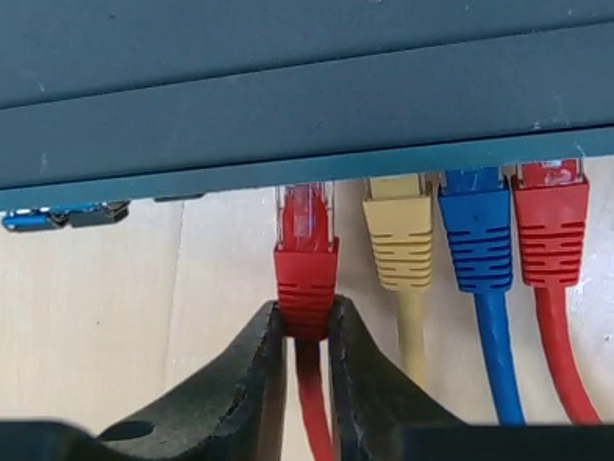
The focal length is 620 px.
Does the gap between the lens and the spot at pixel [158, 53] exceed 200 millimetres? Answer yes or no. no
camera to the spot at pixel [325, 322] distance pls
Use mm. Roughly 137 millimetres from the viewpoint.
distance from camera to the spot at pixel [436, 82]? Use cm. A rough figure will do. Estimated at 10 centimetres.
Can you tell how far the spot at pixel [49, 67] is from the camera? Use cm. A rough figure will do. 11 centimetres, roughly.
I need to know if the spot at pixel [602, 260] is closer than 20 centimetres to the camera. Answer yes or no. yes
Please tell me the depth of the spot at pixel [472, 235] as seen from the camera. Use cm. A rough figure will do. Close to 13 centimetres.
